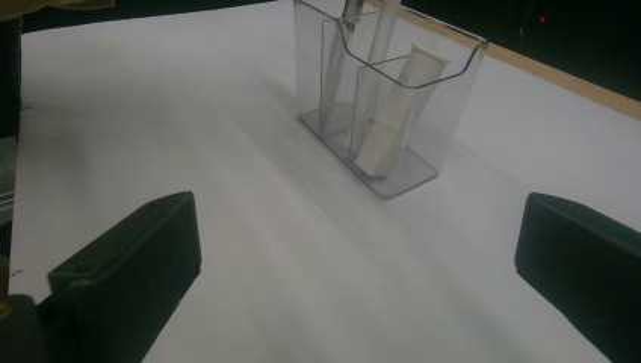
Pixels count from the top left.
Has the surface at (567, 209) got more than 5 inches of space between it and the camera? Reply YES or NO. NO
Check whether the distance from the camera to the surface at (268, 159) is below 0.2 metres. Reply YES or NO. NO
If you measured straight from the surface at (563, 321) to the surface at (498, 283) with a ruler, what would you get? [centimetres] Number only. 3.4
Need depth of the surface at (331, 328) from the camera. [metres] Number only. 0.165
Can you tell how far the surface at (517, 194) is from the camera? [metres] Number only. 0.241
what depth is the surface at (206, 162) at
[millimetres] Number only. 254
